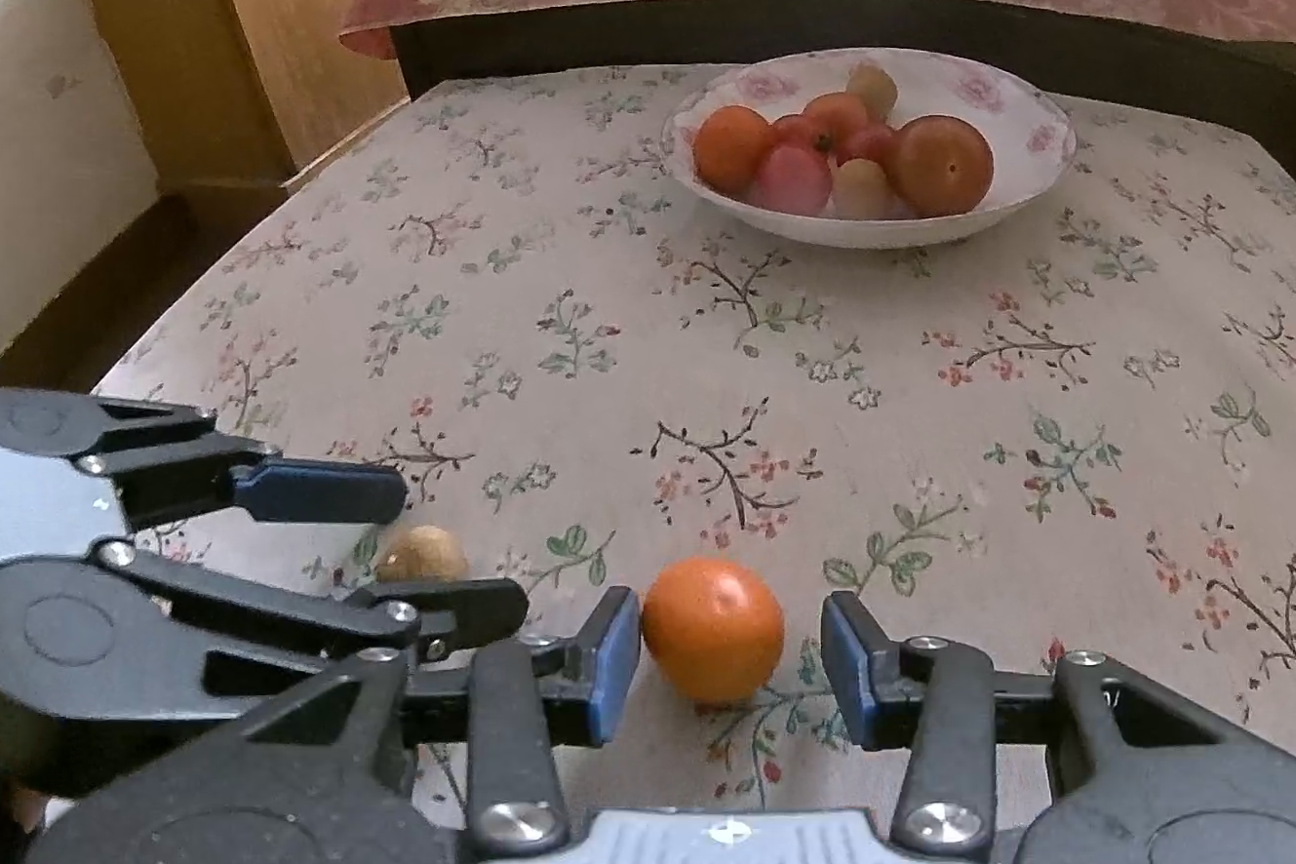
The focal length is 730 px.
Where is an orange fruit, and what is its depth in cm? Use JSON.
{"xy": [713, 625], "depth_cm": 13.4}
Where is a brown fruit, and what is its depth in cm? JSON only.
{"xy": [941, 164], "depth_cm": 25.4}
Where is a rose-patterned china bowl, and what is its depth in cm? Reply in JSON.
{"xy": [1027, 133], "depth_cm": 29.4}
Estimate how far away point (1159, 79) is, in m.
0.326
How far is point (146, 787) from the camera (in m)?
0.046
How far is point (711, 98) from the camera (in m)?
0.333
